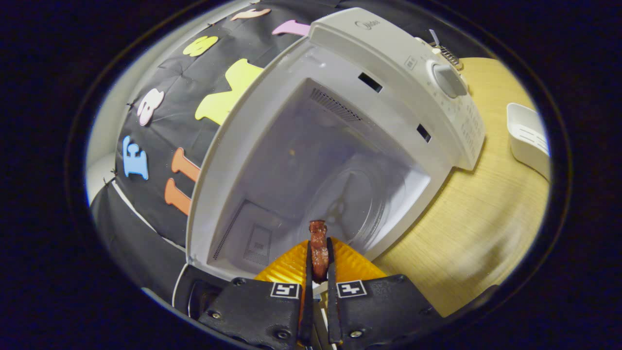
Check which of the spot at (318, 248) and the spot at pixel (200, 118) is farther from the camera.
The spot at pixel (200, 118)

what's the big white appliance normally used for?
heating food

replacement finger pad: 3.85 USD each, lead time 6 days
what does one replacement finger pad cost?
3.85 USD

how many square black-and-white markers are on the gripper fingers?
two

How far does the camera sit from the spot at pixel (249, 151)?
90 mm

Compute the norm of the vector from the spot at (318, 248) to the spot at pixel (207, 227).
95 mm

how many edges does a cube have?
12

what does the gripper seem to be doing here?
moving a reddish-brown item at the microwave

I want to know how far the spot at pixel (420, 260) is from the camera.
141 mm

